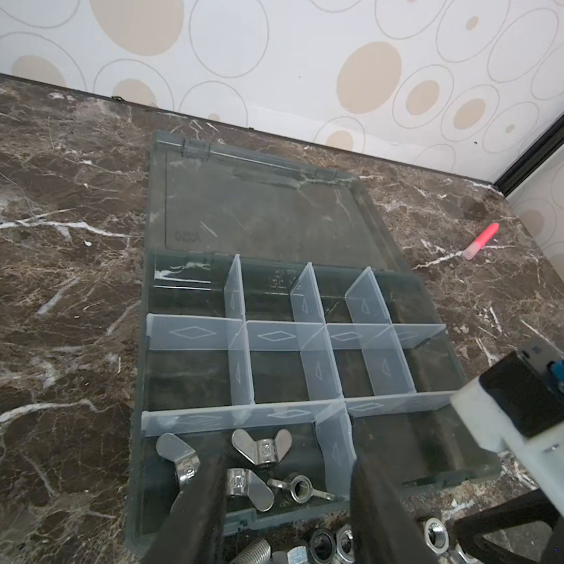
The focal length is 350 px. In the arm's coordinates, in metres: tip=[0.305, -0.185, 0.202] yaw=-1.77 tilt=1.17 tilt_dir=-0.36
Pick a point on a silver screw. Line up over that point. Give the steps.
Silver screw: pixel (251, 559)
Going straight down, the gripper lands at: (178, 539)
Offset right in the image ≈ 0.046 m
Offset up in the image ≈ -0.010 m
Image right, in the arm's axes = (cos(yaw), sin(yaw)) = (cos(-1.77), sin(-1.77)) = (-0.198, -0.980)
Image up, in the arm's axes = (-sin(yaw), cos(yaw)) = (0.980, -0.198)
Move = offset right · image right + offset up · image up = 0.046 · (-0.198, -0.980) + (-0.010) · (0.980, -0.198) = (-0.019, -0.043) m
New position = tip + move = (0.305, -0.185) + (-0.019, -0.043) = (0.286, -0.228) m
Distance to move = √((-0.019)² + (-0.043)²) = 0.047 m
Lined up already (within 0.02 m)? 0.047 ≥ 0.02, so no
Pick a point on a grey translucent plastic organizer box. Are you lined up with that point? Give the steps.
Grey translucent plastic organizer box: pixel (289, 339)
Going straight down, the gripper lands at: (178, 539)
Offset right in the image ≈ 0.069 m
Offset up in the image ≈ 0.139 m
Image right, in the arm's axes = (cos(yaw), sin(yaw)) = (cos(-1.77), sin(-1.77)) = (-0.198, -0.980)
Image up, in the arm's axes = (-sin(yaw), cos(yaw)) = (0.980, -0.198)
Move = offset right · image right + offset up · image up = 0.069 · (-0.198, -0.980) + 0.139 · (0.980, -0.198) = (0.123, -0.095) m
New position = tip + move = (0.305, -0.185) + (0.123, -0.095) = (0.428, -0.280) m
Distance to move = √(0.123² + (-0.095)²) = 0.155 m
Lined up (within 0.02 m)? 0.155 ≥ 0.02, so no
